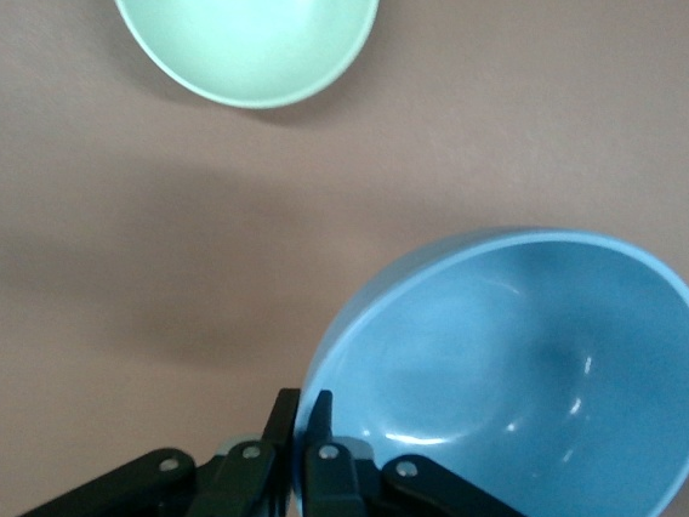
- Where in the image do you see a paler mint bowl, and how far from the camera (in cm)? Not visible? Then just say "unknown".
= (244, 20), 27.7 centimeters
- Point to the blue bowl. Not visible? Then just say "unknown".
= (523, 371)
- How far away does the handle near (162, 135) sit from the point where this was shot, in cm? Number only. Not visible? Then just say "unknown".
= unknown
